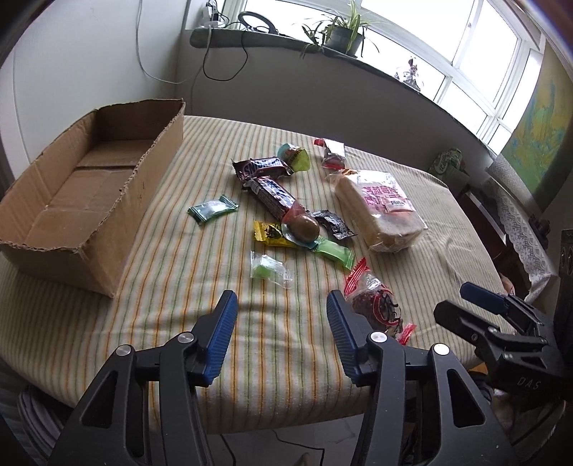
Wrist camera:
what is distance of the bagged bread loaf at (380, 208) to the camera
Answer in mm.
231 millimeters
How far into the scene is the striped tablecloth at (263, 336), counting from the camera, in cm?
14.7 centimeters
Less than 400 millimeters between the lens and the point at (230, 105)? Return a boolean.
false
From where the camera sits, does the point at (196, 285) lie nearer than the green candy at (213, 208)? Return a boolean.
true
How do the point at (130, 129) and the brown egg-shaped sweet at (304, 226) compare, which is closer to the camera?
the brown egg-shaped sweet at (304, 226)
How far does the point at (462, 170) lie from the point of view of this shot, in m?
0.751 meters
